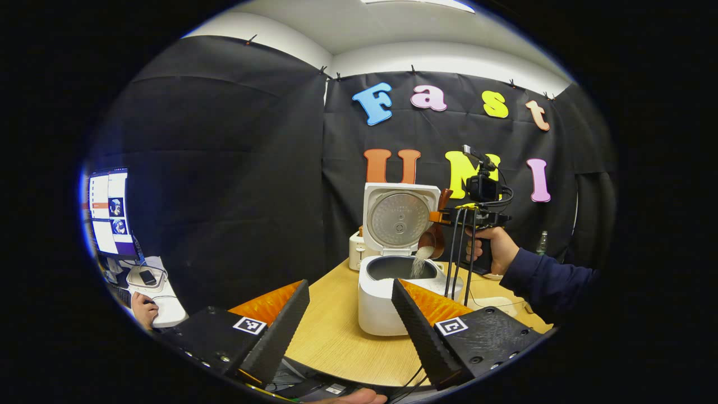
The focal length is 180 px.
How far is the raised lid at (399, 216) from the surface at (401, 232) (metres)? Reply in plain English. The surface at (401, 232) lies at a distance from the raised lid at (399, 216) of about 0.062 metres.
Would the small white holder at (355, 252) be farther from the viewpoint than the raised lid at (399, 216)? yes
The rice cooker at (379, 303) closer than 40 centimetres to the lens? yes
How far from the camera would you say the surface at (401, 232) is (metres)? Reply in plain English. The surface at (401, 232) has a depth from the camera of 0.529 metres.
